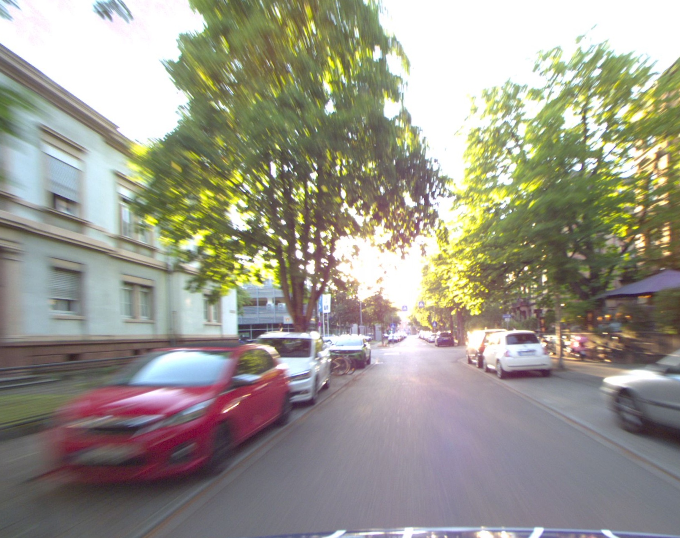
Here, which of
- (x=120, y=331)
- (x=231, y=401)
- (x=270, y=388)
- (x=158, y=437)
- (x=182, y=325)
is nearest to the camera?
(x=158, y=437)

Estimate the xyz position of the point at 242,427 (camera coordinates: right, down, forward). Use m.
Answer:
(-1.20, 2.01, 4.88)

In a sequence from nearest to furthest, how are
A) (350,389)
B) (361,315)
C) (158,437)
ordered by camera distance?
1. (158,437)
2. (350,389)
3. (361,315)

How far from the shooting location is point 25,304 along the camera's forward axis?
1361 centimetres

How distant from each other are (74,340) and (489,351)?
47.3 feet

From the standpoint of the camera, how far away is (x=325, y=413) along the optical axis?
8.07 m

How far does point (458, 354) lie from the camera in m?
24.8

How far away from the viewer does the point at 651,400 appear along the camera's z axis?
12.9 ft

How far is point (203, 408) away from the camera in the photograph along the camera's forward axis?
4758mm

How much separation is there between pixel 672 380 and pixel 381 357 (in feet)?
73.0

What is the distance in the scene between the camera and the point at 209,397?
183 inches

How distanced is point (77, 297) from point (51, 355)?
7.91 feet

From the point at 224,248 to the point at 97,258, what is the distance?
5048 millimetres

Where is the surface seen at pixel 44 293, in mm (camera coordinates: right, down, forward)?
(-9162, 984, 14257)

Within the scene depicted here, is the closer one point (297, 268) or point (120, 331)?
point (297, 268)

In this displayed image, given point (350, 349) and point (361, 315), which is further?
point (361, 315)

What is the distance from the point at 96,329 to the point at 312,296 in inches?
323

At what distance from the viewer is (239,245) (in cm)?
1335

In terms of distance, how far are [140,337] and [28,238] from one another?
237 inches

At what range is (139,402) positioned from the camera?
4484 mm

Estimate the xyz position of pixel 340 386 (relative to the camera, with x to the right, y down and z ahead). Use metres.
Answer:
(0.08, 3.84, 12.22)

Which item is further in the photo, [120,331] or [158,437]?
[120,331]

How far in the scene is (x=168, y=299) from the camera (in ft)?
68.0
